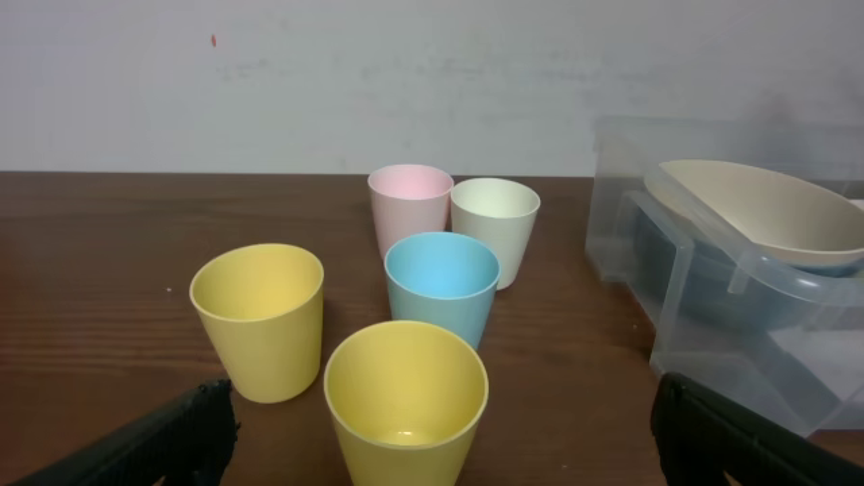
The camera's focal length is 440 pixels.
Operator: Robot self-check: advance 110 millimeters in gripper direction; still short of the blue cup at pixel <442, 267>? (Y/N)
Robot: Y
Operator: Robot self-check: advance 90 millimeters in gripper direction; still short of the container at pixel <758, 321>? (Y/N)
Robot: Y
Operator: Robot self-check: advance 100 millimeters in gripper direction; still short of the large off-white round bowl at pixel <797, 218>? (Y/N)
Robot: Y
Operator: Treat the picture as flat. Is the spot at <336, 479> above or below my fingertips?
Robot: Below
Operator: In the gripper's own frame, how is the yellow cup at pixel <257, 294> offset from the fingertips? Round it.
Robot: Left by 0.12 meters; down by 0.09 meters; forward by 0.18 meters
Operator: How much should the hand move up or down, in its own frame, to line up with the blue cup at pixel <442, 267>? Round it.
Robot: Down by 0.09 meters
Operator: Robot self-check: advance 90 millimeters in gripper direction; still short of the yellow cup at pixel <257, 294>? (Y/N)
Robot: Y
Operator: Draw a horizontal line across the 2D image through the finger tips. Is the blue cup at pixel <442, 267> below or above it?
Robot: Above
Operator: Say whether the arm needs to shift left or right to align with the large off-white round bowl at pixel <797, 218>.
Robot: Right
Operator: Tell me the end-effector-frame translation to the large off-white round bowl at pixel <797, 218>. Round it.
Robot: Right by 0.33 meters; down by 0.08 meters; forward by 0.30 meters
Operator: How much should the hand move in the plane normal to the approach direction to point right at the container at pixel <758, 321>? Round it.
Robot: Right by 0.18 meters; down by 0.07 meters
